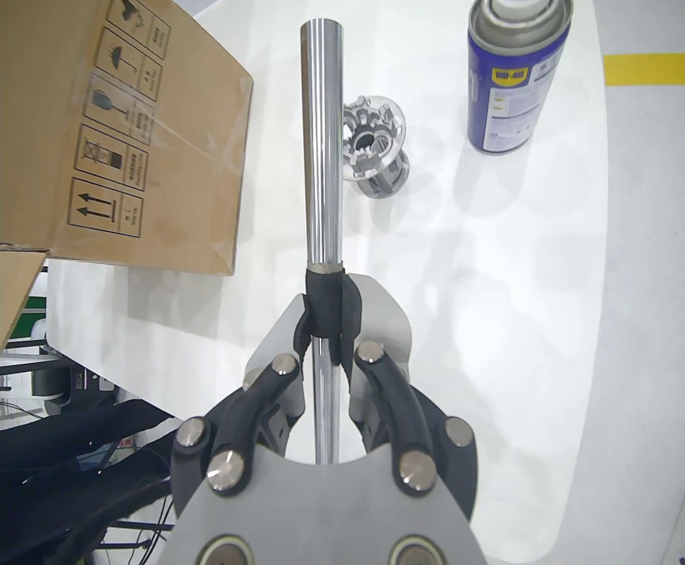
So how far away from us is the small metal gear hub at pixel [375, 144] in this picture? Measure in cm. 17.1 cm
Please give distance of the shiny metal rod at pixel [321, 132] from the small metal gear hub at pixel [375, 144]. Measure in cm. 9.5 cm
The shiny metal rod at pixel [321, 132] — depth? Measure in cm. 9.1 cm
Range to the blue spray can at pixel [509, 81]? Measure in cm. 11.4 cm
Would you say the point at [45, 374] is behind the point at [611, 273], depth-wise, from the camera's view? yes
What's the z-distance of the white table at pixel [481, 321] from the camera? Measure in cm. 19.1 cm
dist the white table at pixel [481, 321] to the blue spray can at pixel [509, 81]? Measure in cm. 15.0 cm
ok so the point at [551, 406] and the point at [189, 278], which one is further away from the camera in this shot the point at [189, 278]
